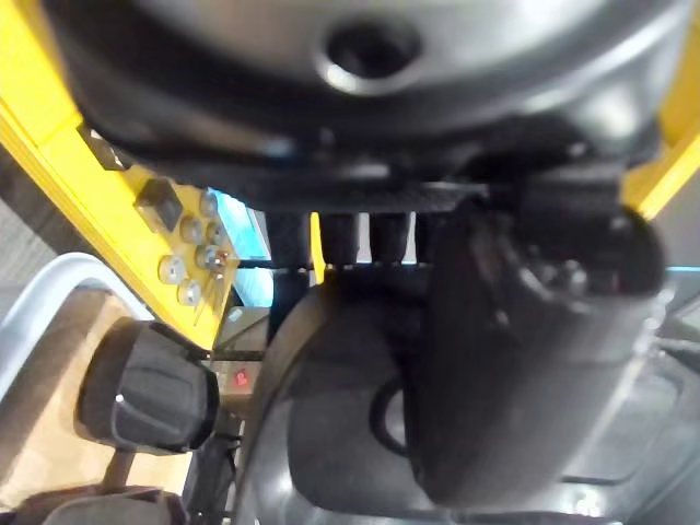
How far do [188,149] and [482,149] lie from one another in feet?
0.145

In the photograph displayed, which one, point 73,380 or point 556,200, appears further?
point 73,380

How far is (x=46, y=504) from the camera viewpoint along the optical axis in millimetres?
291

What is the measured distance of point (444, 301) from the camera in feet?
0.212

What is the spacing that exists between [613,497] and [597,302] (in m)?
0.165

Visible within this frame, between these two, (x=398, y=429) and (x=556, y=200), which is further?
(x=398, y=429)

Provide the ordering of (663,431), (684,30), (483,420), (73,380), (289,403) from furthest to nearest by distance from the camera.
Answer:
(73,380)
(663,431)
(289,403)
(483,420)
(684,30)

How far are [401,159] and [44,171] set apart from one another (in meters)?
0.883

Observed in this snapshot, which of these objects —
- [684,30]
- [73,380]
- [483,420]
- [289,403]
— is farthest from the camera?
[73,380]

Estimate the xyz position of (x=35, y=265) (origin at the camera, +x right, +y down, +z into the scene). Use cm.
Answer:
(-85.9, -3.9, 84.2)

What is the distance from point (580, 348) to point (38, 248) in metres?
1.205

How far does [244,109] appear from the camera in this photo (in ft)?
0.149

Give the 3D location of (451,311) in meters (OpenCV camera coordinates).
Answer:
(0.016, 0.006, 0.062)

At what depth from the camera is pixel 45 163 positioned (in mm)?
630

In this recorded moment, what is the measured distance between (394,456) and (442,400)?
0.142ft

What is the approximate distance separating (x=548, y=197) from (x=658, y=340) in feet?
0.389

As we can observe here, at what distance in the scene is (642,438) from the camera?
138mm

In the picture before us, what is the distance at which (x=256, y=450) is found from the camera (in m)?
0.101

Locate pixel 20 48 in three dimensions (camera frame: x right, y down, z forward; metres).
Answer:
(-0.626, -0.420, 0.563)

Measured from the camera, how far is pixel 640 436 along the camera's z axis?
13.8cm

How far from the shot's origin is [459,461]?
0.068 meters

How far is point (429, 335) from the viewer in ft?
0.237
